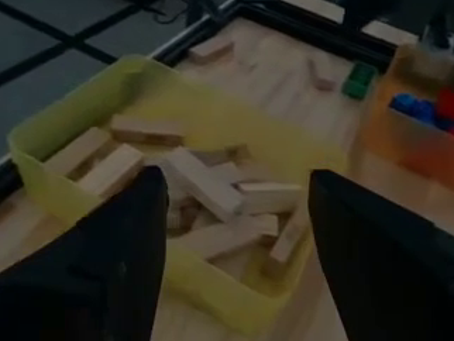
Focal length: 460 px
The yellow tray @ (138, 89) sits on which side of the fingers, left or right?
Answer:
Left
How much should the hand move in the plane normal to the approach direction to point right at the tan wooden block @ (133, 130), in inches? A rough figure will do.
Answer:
Left by 3 in, then down by 5 in
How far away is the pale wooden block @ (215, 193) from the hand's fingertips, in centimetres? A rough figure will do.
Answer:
27 cm
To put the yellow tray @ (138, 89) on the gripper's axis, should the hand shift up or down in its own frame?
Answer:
Down
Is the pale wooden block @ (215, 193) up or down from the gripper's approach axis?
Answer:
Down
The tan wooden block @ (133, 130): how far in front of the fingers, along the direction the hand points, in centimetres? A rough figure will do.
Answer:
35 cm
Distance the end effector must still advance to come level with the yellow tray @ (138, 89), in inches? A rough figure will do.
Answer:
16 in
